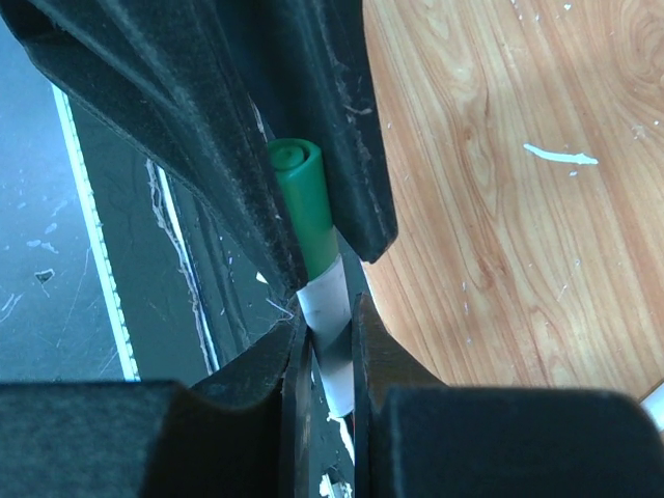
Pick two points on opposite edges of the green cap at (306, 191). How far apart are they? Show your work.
Physical size ≈ 2.7 cm
Opposite edges: (291, 139), (329, 266)
Apparent size = sqrt((329 - 291)^2 + (266 - 139)^2) = 133 px
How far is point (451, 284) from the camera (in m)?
0.223
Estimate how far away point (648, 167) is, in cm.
20.2
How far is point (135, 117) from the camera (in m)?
0.091
